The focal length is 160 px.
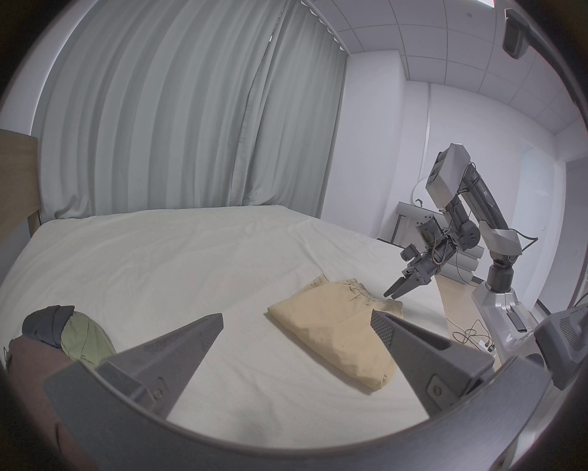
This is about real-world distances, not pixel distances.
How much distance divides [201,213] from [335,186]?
1781 mm

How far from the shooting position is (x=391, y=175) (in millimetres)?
1983

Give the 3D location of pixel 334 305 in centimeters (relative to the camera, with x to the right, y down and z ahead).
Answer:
(9.1, 15.5, 33.3)

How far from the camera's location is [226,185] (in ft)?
3.952

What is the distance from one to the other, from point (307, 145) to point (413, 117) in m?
1.860

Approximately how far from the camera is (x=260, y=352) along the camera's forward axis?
0.227 meters

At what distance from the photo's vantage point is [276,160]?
144.0 centimetres

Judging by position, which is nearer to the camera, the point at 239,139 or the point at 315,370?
the point at 315,370

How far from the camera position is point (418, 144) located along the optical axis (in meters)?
1.797

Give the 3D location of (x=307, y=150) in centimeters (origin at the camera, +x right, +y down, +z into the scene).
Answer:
(15.4, -97.3, 167.4)

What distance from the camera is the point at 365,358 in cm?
20.5

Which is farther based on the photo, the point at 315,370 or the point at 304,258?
the point at 304,258

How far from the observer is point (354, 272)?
54.0cm

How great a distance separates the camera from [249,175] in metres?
1.351

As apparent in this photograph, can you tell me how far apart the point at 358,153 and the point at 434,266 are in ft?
6.684

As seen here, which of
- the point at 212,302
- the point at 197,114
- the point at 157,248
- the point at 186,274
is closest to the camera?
the point at 212,302

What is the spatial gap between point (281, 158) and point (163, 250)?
1.341 meters

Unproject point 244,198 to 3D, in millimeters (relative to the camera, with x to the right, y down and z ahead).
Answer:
(-458, -347, 1415)

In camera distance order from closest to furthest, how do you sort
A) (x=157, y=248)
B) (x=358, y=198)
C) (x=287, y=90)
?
(x=157, y=248) → (x=287, y=90) → (x=358, y=198)

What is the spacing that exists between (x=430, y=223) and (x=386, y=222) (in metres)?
2.322

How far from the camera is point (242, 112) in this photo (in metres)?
1.018

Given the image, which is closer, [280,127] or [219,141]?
[219,141]

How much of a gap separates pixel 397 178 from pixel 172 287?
9.039ft
